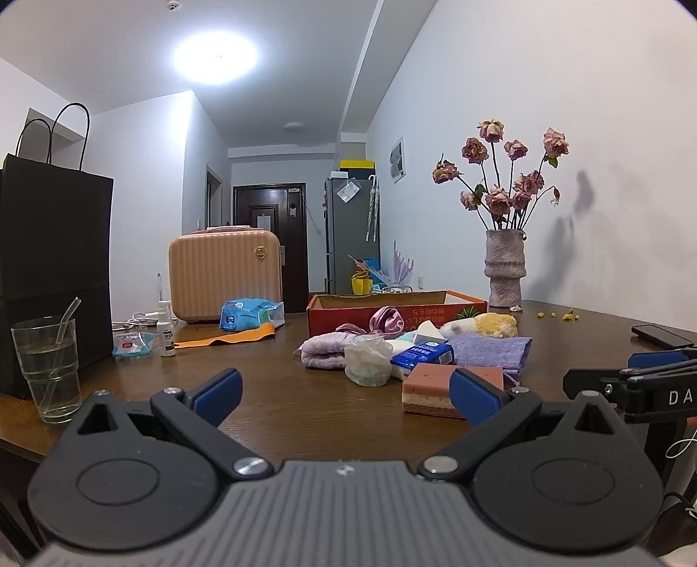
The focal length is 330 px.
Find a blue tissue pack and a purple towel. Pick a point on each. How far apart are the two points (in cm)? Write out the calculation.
Blue tissue pack: pixel (434, 353), depth: about 39.5 cm
Purple towel: pixel (475, 349), depth: about 40.3 cm
Offset in the image plane: about 6.0 cm
Depth offset = 40.3 - 39.5 = 0.8 cm
Total distance = sqrt(offset in the image plane^2 + depth offset^2) = sqrt(6.0^2 + 0.8^2) = 6.1 cm
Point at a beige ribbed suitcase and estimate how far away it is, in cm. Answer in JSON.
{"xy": [221, 264], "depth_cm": 79.0}
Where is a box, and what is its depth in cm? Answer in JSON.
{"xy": [327, 312], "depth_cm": 53.6}
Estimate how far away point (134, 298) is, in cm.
268.2
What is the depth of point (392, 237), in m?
3.025
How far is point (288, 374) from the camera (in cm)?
43.3
